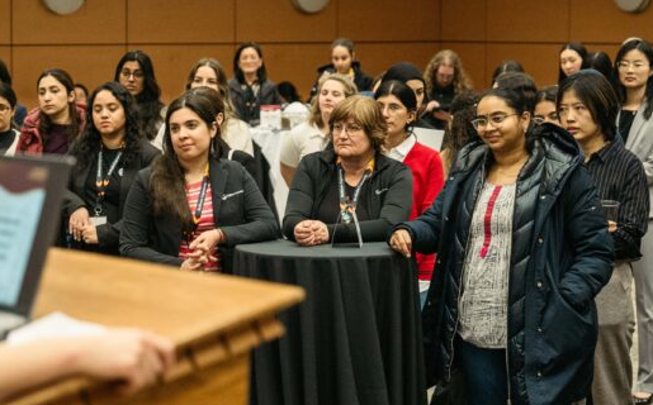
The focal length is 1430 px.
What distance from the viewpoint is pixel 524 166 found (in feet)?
15.9

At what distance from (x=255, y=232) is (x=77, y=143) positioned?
1.48m

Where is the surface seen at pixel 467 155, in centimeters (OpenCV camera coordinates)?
(49, -17, 505)

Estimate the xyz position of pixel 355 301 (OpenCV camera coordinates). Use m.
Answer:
(0.09, 0.32, 4.59)

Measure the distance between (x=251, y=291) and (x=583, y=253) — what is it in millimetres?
2771

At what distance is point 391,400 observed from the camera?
472 cm

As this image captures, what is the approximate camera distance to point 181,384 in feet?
6.97

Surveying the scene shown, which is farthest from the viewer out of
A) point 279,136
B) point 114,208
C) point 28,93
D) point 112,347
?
point 28,93

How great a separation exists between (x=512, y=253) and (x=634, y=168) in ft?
3.55

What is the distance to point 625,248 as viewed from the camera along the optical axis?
18.2ft

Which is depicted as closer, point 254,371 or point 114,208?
point 254,371

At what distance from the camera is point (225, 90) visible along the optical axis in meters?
8.70

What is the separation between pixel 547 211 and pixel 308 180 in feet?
3.54

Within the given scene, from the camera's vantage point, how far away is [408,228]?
4.78 metres

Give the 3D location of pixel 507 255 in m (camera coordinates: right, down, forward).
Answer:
(0.60, 0.17, 4.84)

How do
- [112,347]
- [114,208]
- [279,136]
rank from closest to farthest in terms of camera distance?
[112,347], [114,208], [279,136]

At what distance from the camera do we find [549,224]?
476 cm

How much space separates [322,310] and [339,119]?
1.03 m

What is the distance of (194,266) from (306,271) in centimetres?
92

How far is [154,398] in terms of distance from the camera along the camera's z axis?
2109 millimetres

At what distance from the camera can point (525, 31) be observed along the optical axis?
15.9 metres

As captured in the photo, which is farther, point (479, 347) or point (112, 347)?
point (479, 347)

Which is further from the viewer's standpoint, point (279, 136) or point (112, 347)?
point (279, 136)
